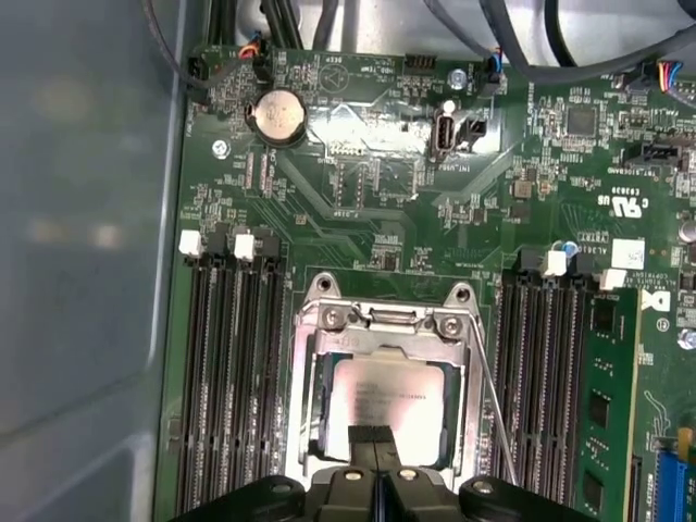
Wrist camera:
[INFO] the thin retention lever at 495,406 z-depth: 17.1 cm
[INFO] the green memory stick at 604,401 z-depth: 15.3 cm
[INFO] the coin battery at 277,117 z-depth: 17.1 cm
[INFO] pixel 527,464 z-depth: 17.0 cm
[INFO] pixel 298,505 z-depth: 10.0 cm
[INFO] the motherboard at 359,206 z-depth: 17.6 cm
